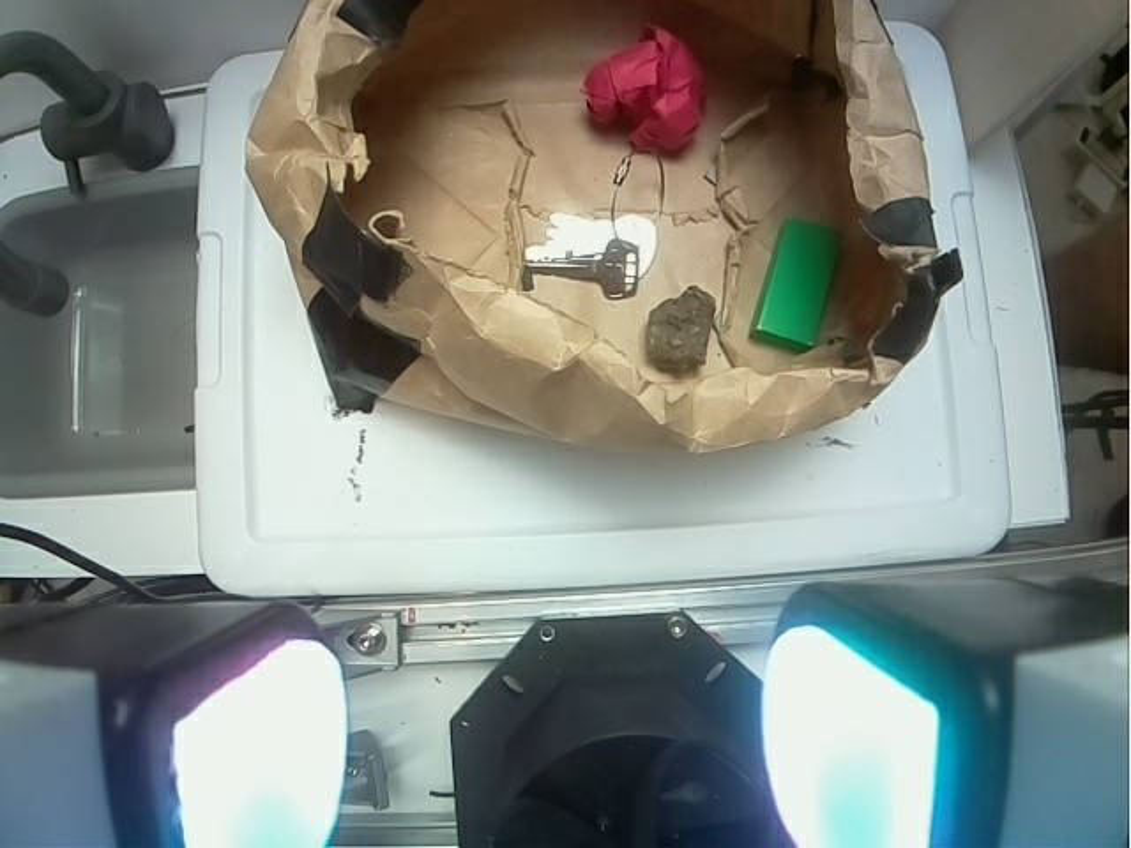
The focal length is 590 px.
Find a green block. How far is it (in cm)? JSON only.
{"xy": [803, 264], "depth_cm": 28.3}
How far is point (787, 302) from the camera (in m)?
0.28
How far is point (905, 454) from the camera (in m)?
0.29
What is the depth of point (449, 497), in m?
0.28
